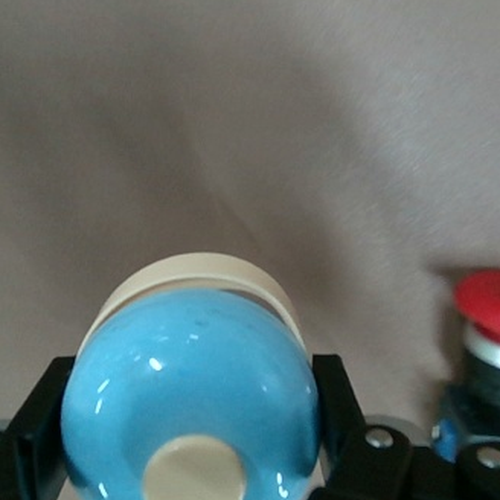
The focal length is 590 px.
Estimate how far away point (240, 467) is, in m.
0.11
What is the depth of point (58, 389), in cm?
13.6
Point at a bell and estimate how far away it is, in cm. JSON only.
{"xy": [188, 400], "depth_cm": 11.6}
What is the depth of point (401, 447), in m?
0.11
